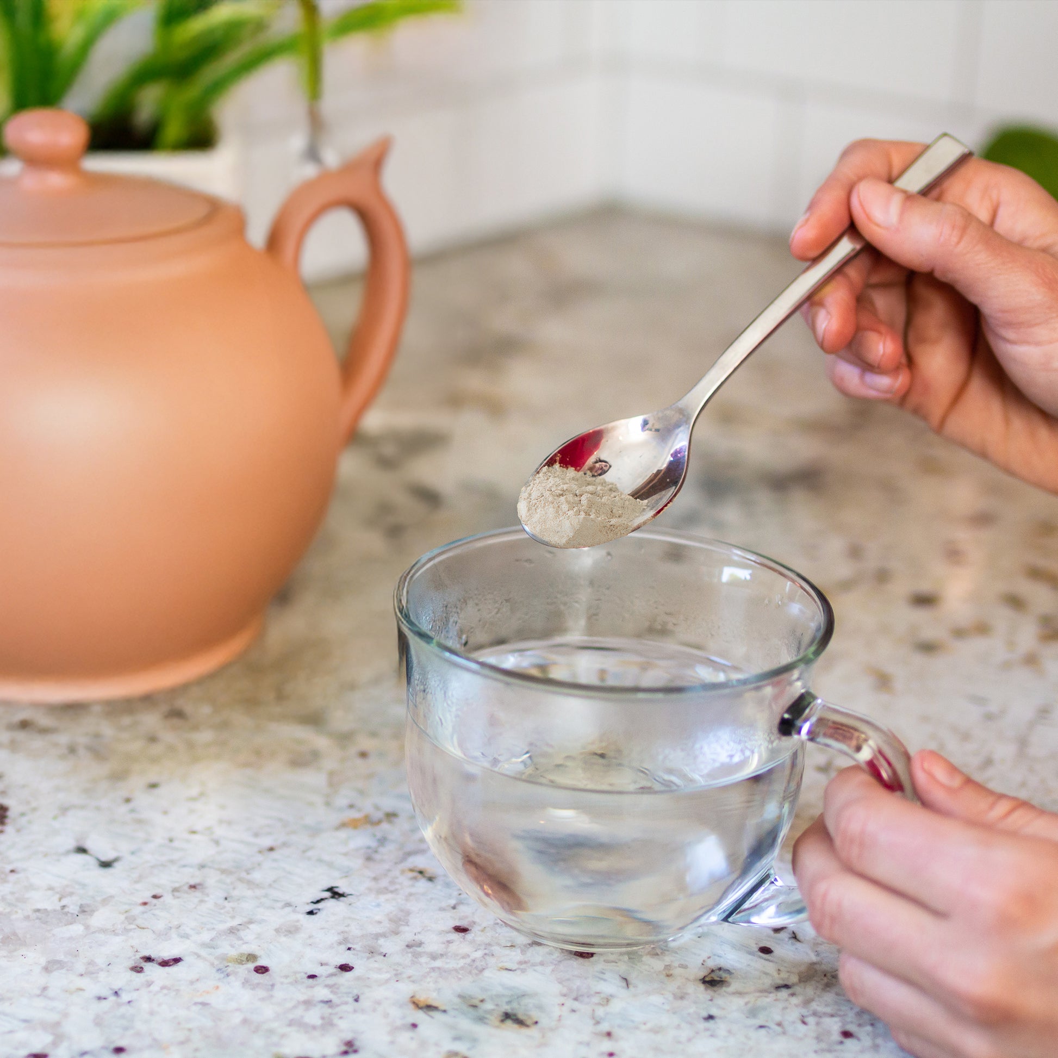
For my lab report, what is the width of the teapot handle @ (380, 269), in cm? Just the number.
4
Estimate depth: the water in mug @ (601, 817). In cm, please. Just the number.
40
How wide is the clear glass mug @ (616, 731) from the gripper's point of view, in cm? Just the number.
9
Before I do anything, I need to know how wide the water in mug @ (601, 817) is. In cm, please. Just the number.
8
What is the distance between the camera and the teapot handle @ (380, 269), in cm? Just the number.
58
